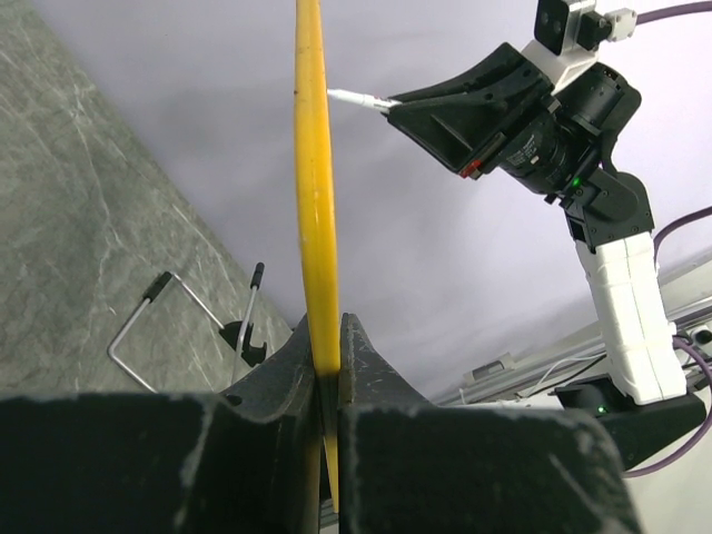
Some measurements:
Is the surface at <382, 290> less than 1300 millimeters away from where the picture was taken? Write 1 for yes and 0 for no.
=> 1
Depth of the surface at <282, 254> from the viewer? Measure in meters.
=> The surface at <282, 254> sits about 0.733 meters away.
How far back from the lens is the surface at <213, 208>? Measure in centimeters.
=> Around 68.4 centimeters.
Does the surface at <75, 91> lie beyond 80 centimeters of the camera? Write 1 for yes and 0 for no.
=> 0
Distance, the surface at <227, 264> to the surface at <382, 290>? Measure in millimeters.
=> I get 273 millimeters.
